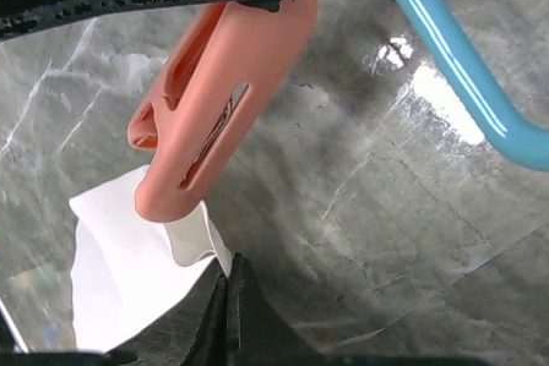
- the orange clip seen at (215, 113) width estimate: 2.0 centimetres
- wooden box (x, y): Not in frame
